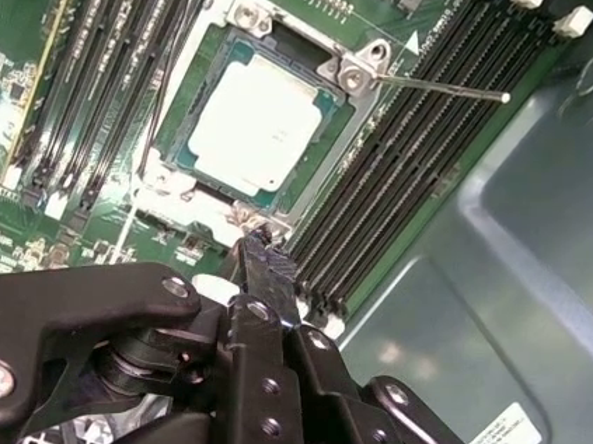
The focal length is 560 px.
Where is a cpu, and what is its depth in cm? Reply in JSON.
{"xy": [267, 128], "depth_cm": 21.6}
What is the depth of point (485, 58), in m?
0.208
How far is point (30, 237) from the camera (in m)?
0.249
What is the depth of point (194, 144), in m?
0.219
